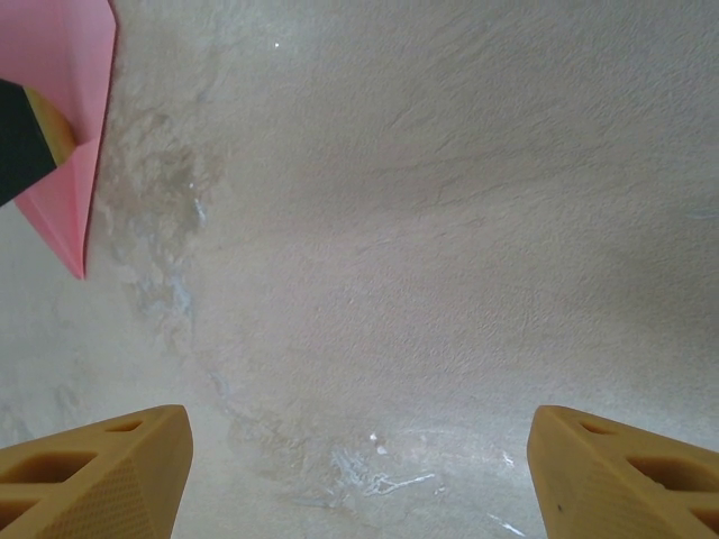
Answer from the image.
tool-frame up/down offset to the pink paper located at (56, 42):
2.9 in up
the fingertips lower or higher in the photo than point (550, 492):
higher
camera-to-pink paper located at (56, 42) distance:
8.9 in
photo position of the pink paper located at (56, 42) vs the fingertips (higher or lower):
higher
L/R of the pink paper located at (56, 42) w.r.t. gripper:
left
